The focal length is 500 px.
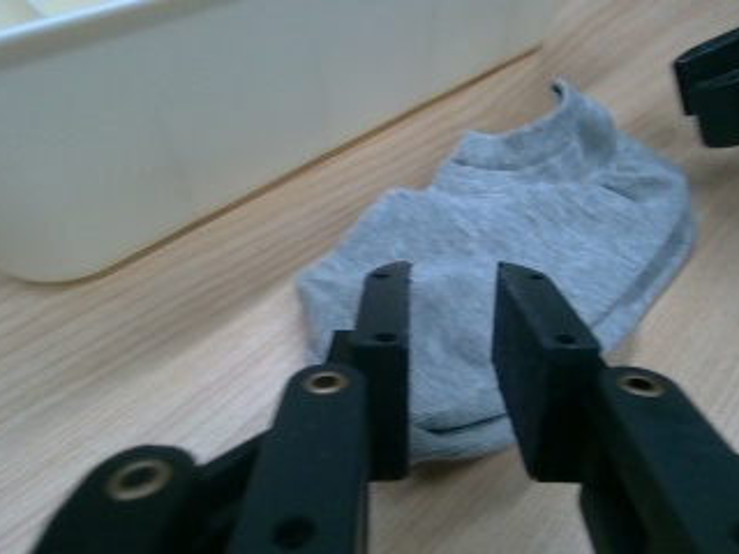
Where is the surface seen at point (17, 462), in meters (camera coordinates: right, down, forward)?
(-0.087, 0.046, 0.129)

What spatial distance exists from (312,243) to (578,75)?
0.178 m

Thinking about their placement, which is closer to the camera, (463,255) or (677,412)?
(677,412)

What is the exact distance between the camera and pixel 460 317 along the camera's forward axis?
13.3cm

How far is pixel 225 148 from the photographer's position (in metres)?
0.166

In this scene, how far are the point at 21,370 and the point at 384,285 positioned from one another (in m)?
0.115

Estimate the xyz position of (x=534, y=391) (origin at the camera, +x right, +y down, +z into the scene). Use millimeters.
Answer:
(26, 18, 76)

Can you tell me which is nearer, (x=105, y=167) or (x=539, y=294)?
(x=539, y=294)

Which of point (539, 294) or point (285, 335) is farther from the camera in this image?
point (285, 335)

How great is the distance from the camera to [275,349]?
0.149 meters

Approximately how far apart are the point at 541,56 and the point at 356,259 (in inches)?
7.31

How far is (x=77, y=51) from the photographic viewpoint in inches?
4.75

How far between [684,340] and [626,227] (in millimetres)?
41

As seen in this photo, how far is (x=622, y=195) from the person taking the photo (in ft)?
0.559

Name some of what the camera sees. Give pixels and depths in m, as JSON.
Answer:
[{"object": "sock", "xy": [539, 218], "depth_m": 0.165}]

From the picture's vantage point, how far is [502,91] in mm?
244

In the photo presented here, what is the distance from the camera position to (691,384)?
0.458ft

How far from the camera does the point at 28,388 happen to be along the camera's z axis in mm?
142
